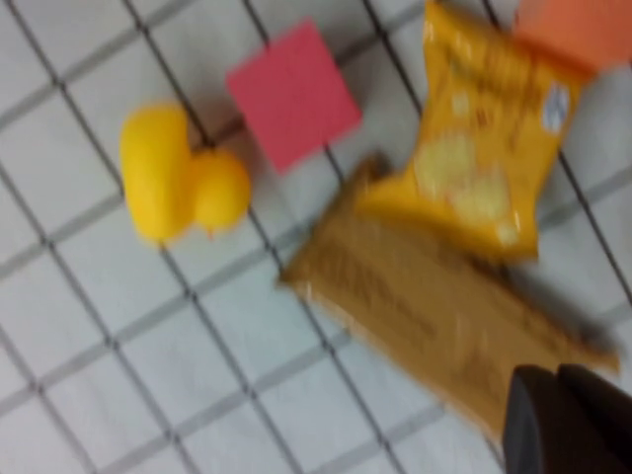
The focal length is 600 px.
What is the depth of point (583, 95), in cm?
25.0
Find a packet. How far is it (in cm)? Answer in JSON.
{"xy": [501, 108], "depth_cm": 22.6}
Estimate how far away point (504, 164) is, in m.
0.230
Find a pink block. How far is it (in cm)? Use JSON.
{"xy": [292, 98], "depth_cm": 22.0}
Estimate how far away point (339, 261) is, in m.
0.249
